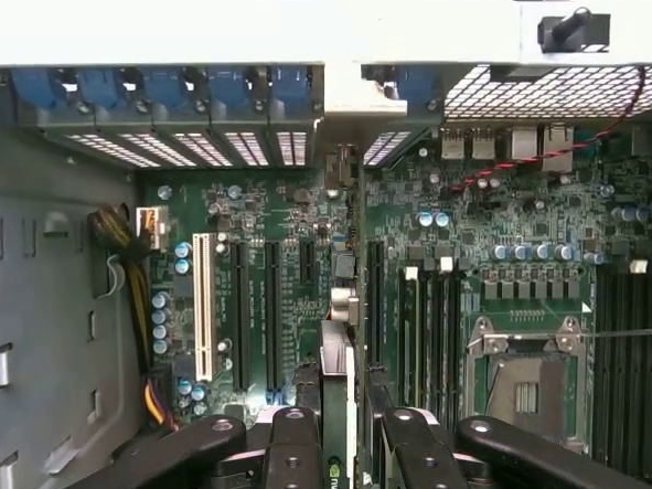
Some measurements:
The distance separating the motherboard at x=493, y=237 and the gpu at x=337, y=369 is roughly 170 mm.
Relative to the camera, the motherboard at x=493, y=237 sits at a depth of 268 mm.
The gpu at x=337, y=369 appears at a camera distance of 137 mm.
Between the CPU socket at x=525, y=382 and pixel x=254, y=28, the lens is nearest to pixel x=254, y=28.
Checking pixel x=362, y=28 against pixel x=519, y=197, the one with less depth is pixel x=362, y=28.
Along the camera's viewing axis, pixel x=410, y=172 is 265 mm out.
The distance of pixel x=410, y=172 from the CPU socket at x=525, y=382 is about 148 mm.
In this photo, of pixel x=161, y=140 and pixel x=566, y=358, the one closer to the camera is pixel x=161, y=140.
